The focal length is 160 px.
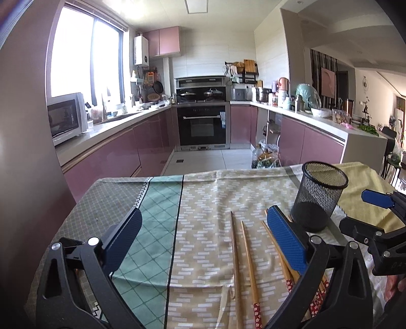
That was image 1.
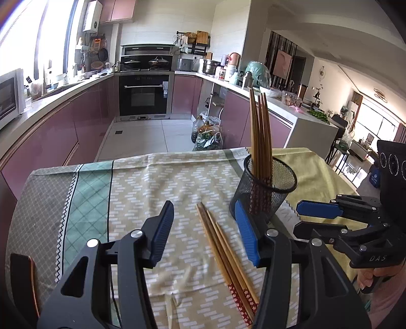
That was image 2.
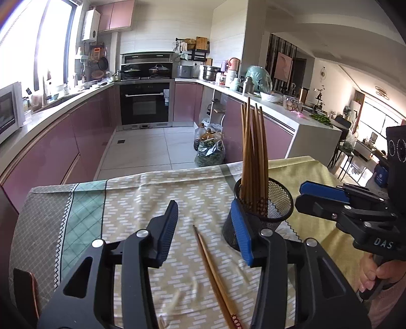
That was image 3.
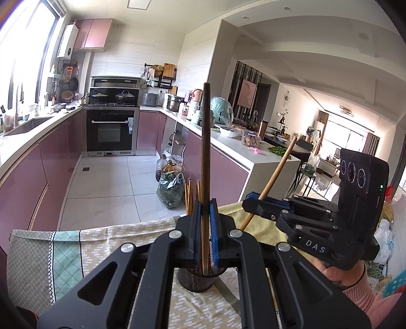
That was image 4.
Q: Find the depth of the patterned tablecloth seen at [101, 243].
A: The depth is 0.9 feet.
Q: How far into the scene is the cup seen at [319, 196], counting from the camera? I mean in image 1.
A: Estimated at 0.6 feet.
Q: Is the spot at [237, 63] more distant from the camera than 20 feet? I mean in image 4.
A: No
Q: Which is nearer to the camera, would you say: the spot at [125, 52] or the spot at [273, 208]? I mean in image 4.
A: The spot at [273, 208] sits closer.
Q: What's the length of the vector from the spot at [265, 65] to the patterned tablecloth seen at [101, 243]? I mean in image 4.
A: 14.8 feet or so.
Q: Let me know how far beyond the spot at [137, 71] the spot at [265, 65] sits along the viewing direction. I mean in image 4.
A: Estimated 3.6 feet.
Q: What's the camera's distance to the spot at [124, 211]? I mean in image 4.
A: 4.2 feet, roughly.
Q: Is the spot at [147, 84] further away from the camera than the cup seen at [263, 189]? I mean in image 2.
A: Yes
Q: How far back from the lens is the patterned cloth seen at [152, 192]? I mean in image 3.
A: It's roughly 1.0 feet from the lens.
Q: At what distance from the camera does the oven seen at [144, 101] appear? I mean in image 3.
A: Around 6.8 feet.
